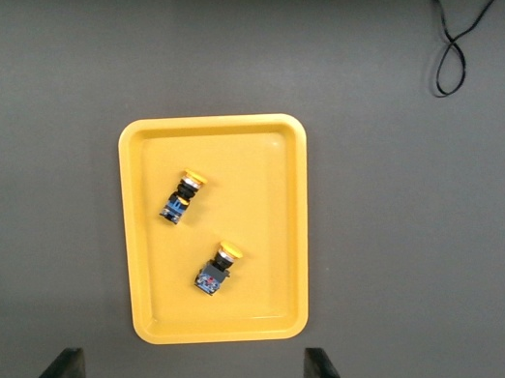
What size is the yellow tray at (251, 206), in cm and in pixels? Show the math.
Actual size ≈ 33.2 cm
Opposite edges: (211, 117), (220, 340)
Size in pixels = √((220 - 211)² + (340 - 117)²) = 223 px
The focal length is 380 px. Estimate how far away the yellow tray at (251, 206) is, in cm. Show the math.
Distance from the camera = focal length · actual size / size in pixels = 380 · 33.2 / 223 = 56.6 cm
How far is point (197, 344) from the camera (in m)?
0.598
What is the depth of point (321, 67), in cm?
53.7
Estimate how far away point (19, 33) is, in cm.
52.9
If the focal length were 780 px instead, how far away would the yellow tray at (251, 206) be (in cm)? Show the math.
Distance from the camera = focal length · actual size / size in pixels = 780 · 33.2 / 223 = 116.1 cm
